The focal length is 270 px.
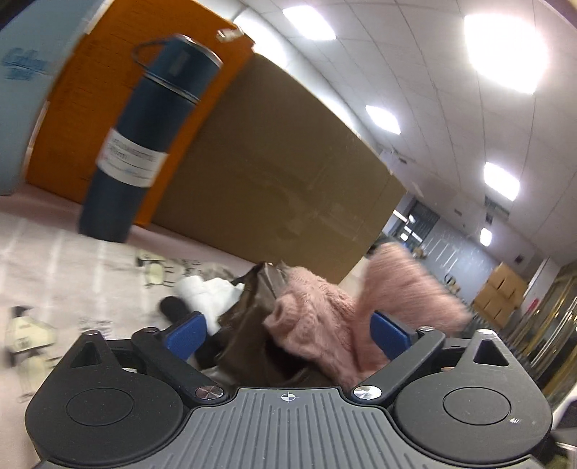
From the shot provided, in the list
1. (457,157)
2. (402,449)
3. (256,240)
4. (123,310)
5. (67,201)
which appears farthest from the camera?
(457,157)

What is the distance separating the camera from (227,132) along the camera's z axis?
30.7cm

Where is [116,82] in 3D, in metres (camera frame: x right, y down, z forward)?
(-0.185, -0.177, 0.200)

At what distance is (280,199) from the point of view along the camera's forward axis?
0.394 meters

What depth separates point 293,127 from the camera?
33.9 centimetres

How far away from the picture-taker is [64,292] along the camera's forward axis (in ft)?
0.458

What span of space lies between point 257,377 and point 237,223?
0.260 m

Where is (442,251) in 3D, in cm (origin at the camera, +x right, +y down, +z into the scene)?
(368.9, 6.9, 578.6)

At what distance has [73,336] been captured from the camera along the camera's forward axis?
0.112 meters

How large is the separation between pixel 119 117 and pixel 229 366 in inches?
9.12

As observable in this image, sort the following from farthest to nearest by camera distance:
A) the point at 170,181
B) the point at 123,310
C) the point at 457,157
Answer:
the point at 457,157, the point at 170,181, the point at 123,310

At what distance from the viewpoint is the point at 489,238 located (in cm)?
504.3

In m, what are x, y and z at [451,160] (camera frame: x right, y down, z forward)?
(2.958, -1.617, 4.107)

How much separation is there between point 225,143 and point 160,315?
0.223 metres

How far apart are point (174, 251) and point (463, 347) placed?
29.9cm

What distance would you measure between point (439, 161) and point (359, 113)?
1897 mm

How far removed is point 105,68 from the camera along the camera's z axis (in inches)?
7.26

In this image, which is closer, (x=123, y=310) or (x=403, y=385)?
(x=403, y=385)

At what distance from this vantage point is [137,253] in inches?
9.35

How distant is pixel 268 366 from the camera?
169mm

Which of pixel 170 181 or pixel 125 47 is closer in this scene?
pixel 125 47

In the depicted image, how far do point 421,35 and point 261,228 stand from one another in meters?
2.940

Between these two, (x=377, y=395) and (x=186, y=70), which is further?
(x=186, y=70)
